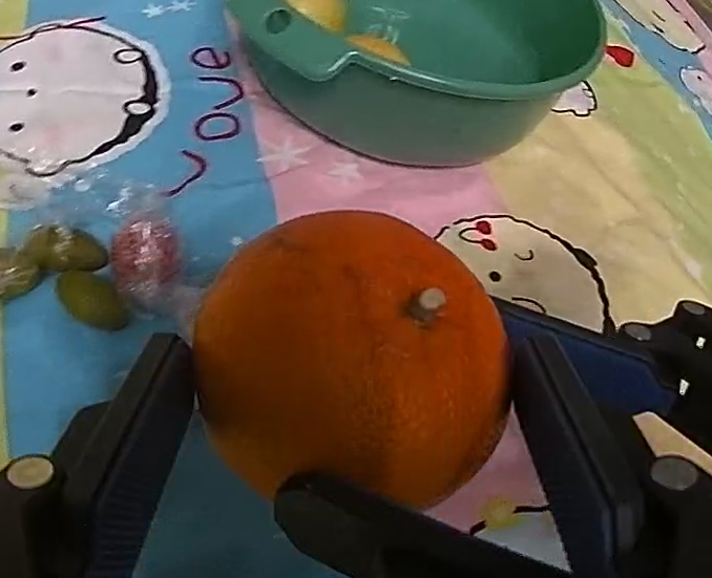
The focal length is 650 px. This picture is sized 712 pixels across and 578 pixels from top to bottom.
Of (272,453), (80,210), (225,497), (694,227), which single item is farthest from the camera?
(694,227)

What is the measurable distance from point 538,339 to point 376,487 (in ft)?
0.130

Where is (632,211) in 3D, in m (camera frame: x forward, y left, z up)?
(0.358, -0.165, 0.042)

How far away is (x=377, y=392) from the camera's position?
0.104 metres

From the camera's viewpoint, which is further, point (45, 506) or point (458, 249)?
point (458, 249)

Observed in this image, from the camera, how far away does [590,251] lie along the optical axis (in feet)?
1.074

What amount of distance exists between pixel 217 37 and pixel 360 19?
0.315 feet

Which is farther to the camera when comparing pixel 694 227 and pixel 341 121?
pixel 694 227

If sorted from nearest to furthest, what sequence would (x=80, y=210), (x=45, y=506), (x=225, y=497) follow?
(x=45, y=506)
(x=225, y=497)
(x=80, y=210)

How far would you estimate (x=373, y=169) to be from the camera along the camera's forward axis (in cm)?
31.6

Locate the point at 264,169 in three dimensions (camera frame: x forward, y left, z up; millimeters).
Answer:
(296, 43, 55)

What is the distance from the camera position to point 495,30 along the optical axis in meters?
0.395

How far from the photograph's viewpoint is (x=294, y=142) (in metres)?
0.312

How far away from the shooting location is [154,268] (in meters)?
0.226

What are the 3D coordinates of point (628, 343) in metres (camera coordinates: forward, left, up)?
(0.141, -0.063, -0.014)

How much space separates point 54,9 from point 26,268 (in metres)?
0.177

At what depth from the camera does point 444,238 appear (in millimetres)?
304

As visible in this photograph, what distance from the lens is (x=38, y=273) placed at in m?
0.224

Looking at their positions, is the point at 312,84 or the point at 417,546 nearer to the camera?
the point at 417,546

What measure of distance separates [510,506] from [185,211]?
18.0 cm

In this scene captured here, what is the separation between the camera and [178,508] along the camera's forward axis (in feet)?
0.660
